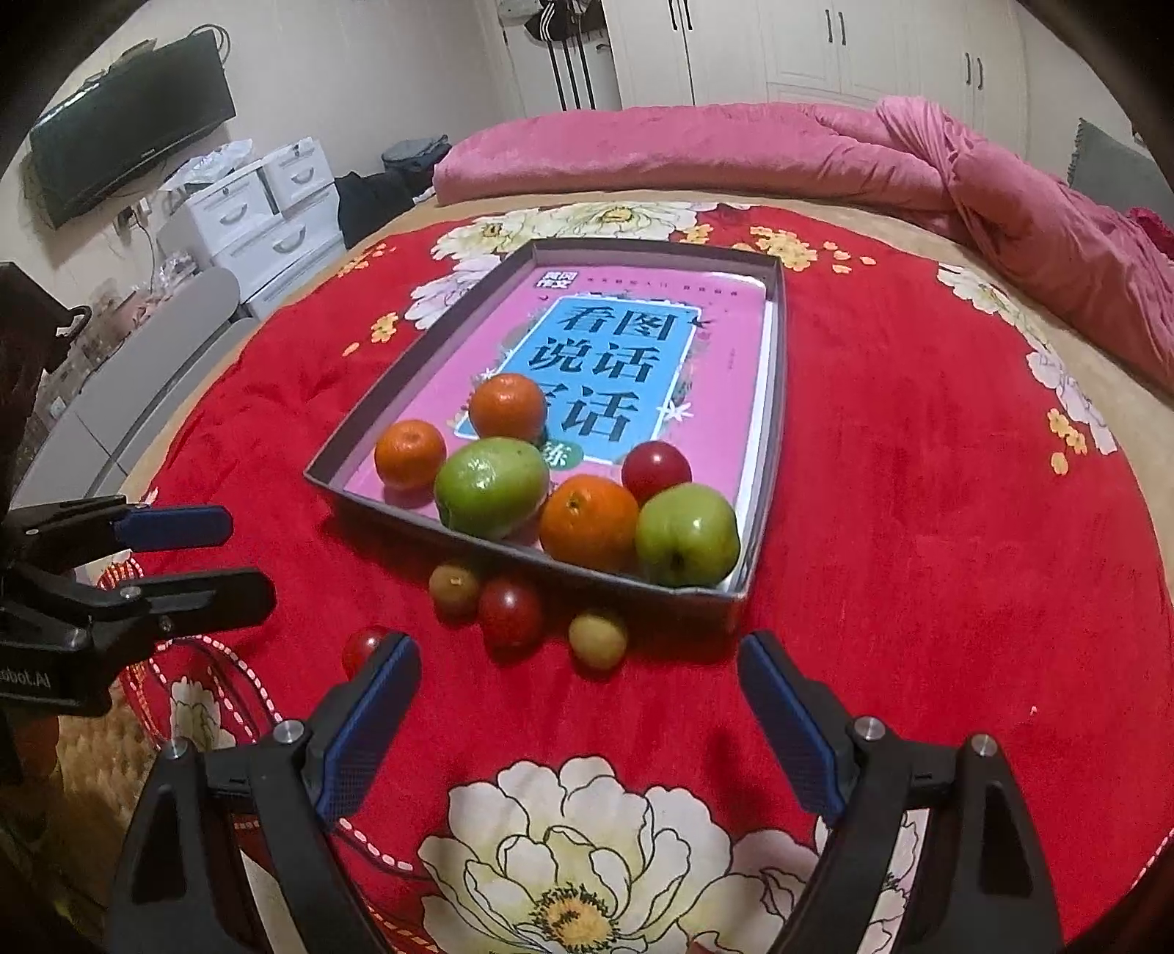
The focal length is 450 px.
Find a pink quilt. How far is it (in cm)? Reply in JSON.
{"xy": [776, 150], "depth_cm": 47.8}
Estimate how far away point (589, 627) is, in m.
0.166
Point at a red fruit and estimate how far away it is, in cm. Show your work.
Pixel: (507, 607)
Endpoints: (505, 578), (515, 649)
Size in the image = √((515 − 505)² + (649 − 578)²) = 72 px
True size ≈ 2.9 cm
Distance from the camera = focal length × true size / size in the image = 450 × 2.9 / 72 = 18.1 cm
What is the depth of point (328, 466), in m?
0.228
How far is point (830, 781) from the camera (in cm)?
6.0
